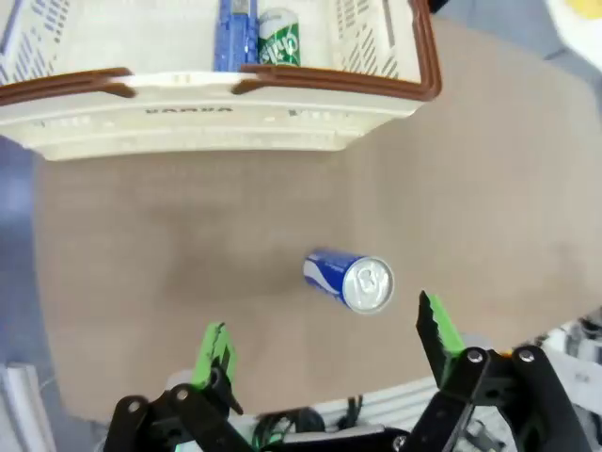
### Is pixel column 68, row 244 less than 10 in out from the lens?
no

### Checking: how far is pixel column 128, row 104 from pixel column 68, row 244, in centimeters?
22.7 cm

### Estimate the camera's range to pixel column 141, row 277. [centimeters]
36.8 cm

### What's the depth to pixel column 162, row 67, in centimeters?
36.7 cm

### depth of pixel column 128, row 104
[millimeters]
214 mm

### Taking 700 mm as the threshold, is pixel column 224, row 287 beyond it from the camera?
no

